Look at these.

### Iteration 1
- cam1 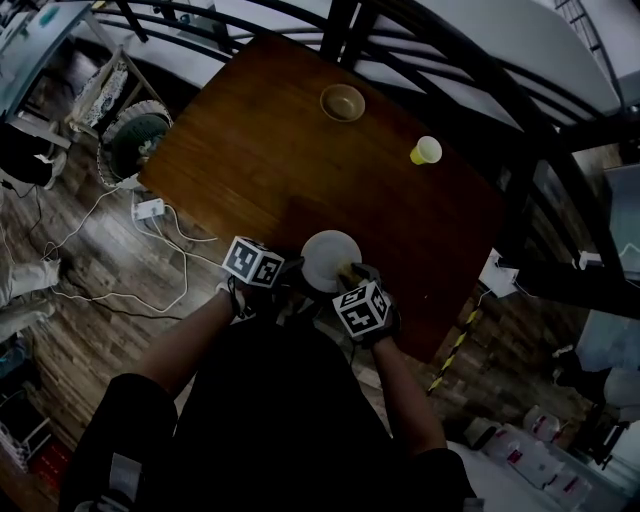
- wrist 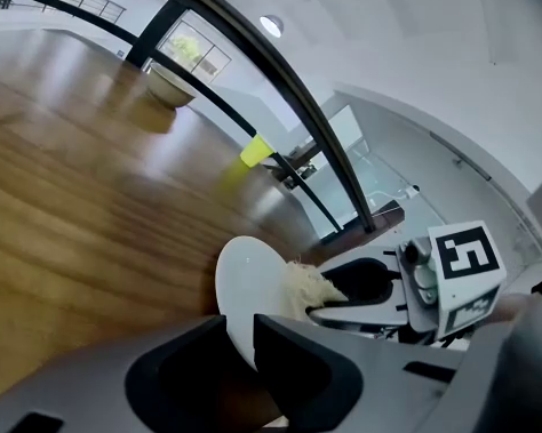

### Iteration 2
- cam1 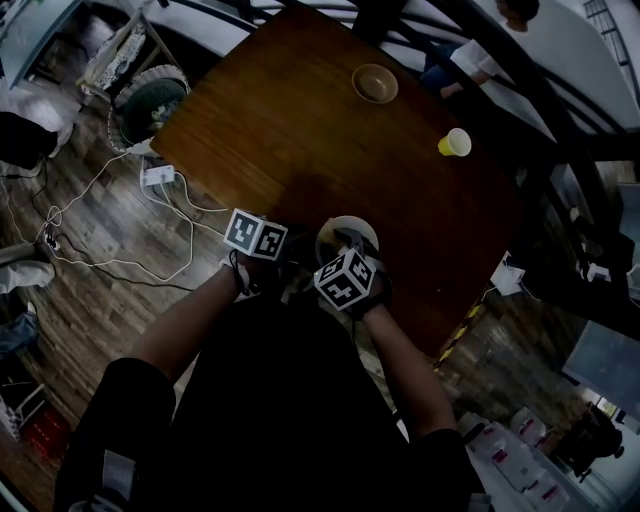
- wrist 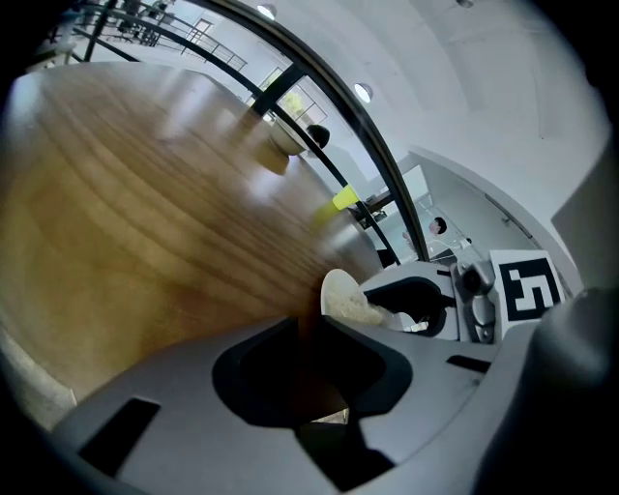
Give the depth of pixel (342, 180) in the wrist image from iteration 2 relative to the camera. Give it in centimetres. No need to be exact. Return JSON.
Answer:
{"value_cm": 62}
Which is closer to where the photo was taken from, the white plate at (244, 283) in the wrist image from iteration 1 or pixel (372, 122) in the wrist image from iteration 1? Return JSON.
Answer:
{"value": "white plate at (244, 283) in the wrist image from iteration 1"}
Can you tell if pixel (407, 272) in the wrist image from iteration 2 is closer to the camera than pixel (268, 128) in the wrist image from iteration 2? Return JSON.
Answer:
{"value": true}
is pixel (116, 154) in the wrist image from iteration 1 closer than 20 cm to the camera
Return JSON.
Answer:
{"value": true}
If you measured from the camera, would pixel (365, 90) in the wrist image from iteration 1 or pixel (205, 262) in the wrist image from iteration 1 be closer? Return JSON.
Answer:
{"value": "pixel (205, 262) in the wrist image from iteration 1"}
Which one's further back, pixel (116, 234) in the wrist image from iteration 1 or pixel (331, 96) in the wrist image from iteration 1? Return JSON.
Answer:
{"value": "pixel (331, 96) in the wrist image from iteration 1"}
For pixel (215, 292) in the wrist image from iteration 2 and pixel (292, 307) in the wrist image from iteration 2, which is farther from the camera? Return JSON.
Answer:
{"value": "pixel (292, 307) in the wrist image from iteration 2"}
